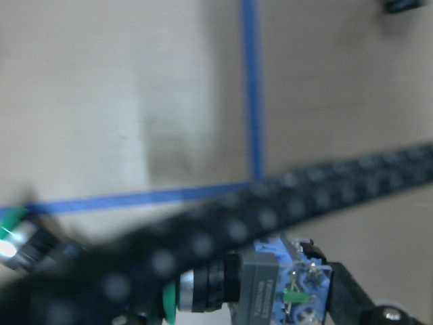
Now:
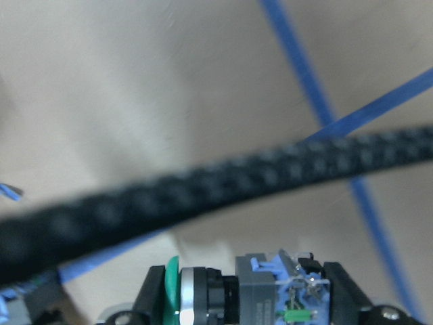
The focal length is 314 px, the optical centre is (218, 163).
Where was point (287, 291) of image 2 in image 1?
moved
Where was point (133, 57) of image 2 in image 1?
[114, 58]
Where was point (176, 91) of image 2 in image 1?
[140, 101]
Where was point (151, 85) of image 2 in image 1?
[120, 88]
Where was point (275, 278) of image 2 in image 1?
moved
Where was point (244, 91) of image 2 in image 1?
[196, 126]
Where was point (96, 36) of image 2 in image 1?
[88, 26]
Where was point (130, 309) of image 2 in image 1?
on the gripper
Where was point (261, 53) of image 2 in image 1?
[222, 102]
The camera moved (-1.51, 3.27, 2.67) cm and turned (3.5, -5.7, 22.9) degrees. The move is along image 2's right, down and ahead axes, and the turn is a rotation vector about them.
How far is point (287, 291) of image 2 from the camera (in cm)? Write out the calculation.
In image 1: it moved, so can't triangulate
Depth ≈ 13.1 cm
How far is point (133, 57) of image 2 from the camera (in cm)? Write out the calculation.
In image 1: (114, 58)
Lens distortion: small
With the camera's turn undone = (114, 58) rotated by (-3.5, 5.7, -22.9) degrees = (121, 122)
Disparity in y = 122 - 57 = 65 px
Pixels from centre = 122 - 163 = -41 px
Depth = (focal length · move down - pixels from centre · move ahead) / disparity = (314 · 3.27 - (-41) · 2.67) / 65 = (1026.78 - (-109.47)) / 65 = 1136.25 / 65 = 17.5 cm
